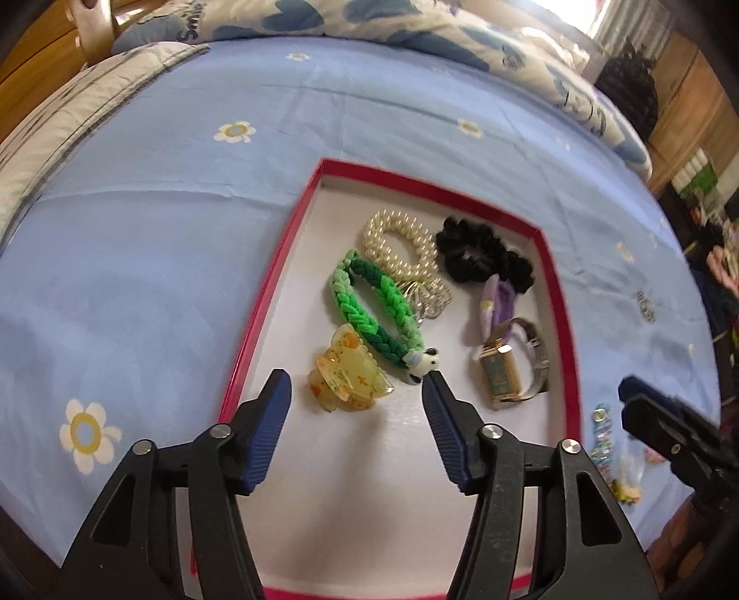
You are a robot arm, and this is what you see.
Prompt: Which sits closer to the camera, the red-rimmed tray at 259,314 or the pearl scrunchie at 397,245, in this frame?
Response: the red-rimmed tray

Prompt: I want to know how far point 311,406 is from the camera.
Response: roughly 14.5 centimeters

Prompt: Tell me how far into the scene point 421,116 sits, measured from the camera.
Response: roughly 32.6 centimeters

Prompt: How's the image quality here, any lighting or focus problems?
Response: It's a bit soft with dark corners and a blown-out bright patch at the top right, but the main items are still easy to make out.

Prompt: Along the viewing direction, how far away is the gold watch at 501,376?
Response: roughly 15.5 centimeters

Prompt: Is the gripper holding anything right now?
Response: No, the jaws are open and nothing is gripped between them.

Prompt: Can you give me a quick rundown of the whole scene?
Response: A white tray with a red rim sits on a blue floral bedsheet, holding a few accessories: a pearl hair tie, a black scrunchie, a green braided band, a yellowish claw clip, a purple item and a watch. The black gripper jaws are open over the tray, and a few more small items lie on the sheet to the right. A patterned pillow or bedding runs along the back, with a bright window behind it.

